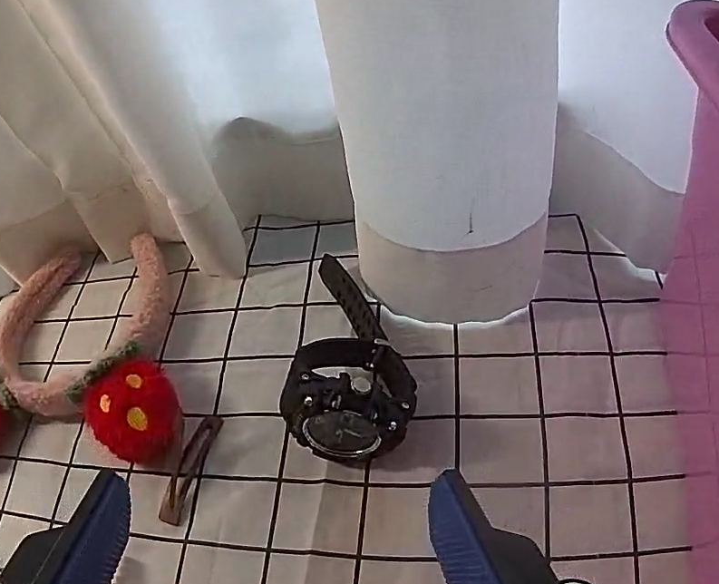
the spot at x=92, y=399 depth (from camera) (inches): 12
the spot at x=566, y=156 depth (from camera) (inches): 14
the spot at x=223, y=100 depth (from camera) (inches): 14
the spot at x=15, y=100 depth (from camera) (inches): 12
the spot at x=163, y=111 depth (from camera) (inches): 11
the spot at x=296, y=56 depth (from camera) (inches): 12
